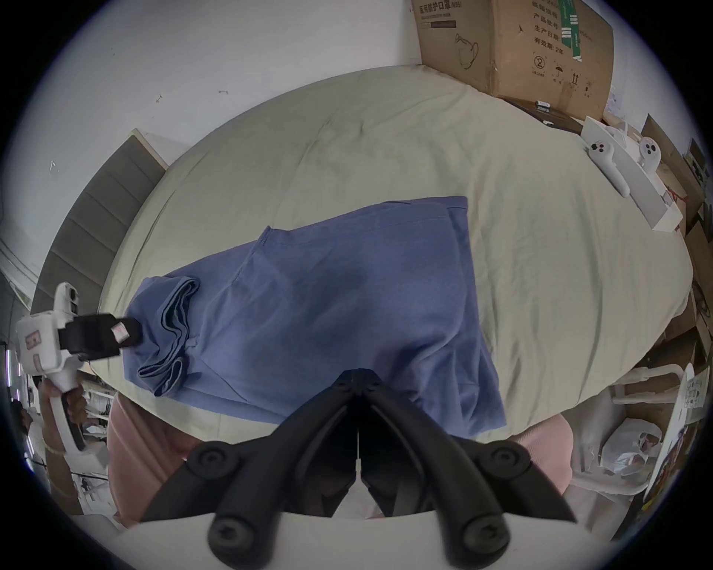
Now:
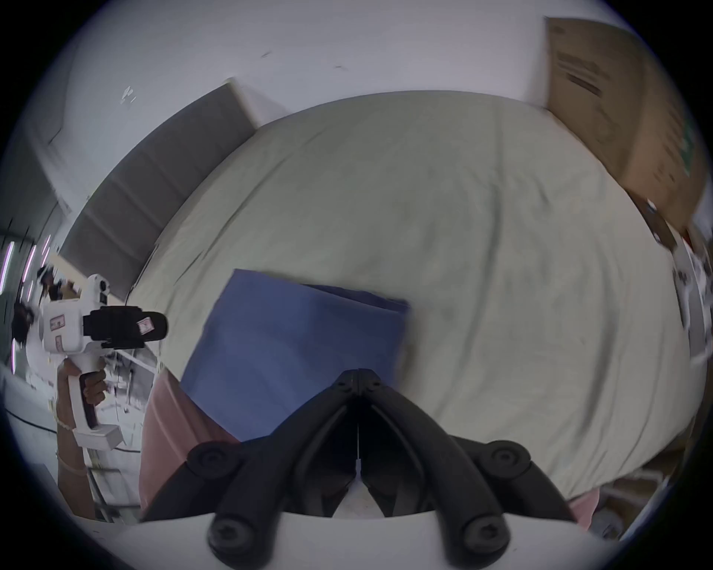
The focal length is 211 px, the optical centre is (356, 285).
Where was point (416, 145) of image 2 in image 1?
[261, 140]
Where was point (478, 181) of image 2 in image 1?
[297, 146]
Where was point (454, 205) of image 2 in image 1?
[268, 175]
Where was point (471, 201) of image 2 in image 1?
[284, 165]
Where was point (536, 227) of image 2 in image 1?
[343, 157]
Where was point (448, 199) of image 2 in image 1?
[265, 173]
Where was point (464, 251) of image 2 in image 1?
[264, 206]
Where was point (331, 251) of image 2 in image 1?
[185, 248]
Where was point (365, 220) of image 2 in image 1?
[207, 216]
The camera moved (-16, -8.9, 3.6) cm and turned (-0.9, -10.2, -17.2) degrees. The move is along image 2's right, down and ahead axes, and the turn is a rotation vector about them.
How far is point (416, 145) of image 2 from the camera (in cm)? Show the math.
Same point in image 1: (261, 140)
Lens distortion: too large to triangulate
Estimated depth: about 34.8 cm
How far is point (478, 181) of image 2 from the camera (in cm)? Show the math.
Same point in image 1: (297, 146)
Lens distortion: too large to triangulate
Estimated depth: about 26.5 cm
